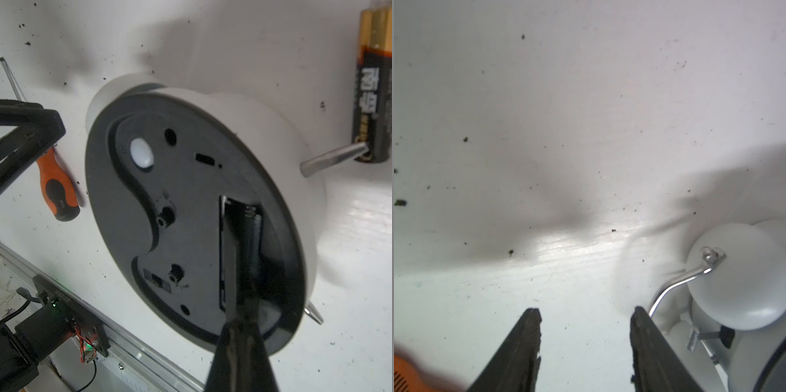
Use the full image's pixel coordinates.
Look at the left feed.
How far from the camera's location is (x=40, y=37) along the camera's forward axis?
226 millimetres

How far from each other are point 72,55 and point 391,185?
22.1 cm

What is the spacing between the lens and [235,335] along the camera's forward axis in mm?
86

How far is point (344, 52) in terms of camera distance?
0.095 metres

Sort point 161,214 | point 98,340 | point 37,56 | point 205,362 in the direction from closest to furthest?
1. point 161,214
2. point 37,56
3. point 205,362
4. point 98,340

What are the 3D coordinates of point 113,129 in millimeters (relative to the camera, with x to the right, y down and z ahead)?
(-29, -23, 104)

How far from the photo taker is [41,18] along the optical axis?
0.708ft

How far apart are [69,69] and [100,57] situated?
44 millimetres

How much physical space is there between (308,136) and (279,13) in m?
0.049

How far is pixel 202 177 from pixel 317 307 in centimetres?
11.8

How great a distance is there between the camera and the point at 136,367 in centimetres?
39.9

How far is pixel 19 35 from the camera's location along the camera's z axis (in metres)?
0.246

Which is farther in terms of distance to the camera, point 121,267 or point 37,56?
point 37,56

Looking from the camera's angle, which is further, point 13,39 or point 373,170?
point 13,39

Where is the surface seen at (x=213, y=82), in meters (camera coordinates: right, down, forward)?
(0.010, -0.055, 0.138)

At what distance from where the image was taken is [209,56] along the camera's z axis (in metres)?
0.134

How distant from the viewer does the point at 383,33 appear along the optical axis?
76 mm
